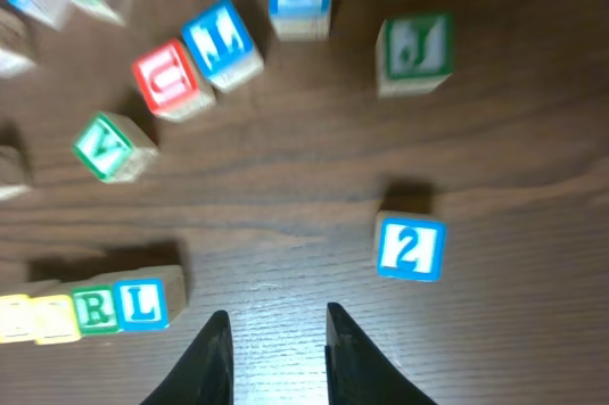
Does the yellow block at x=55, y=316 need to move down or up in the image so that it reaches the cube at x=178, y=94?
up

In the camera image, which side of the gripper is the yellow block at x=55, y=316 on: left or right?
left

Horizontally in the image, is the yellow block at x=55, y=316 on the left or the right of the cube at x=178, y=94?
left

